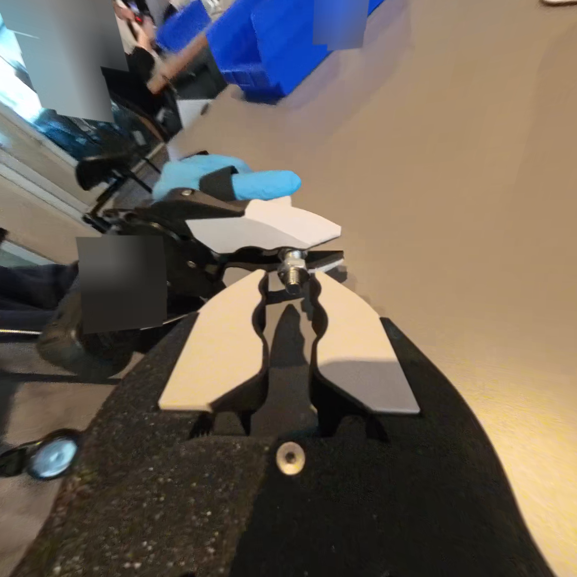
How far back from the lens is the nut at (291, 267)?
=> 13.6 cm
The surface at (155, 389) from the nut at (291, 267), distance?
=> 8.9 cm
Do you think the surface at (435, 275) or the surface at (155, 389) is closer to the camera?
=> The surface at (155, 389)
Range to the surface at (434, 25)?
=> 28.7 cm
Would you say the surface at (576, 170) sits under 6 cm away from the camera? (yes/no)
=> No
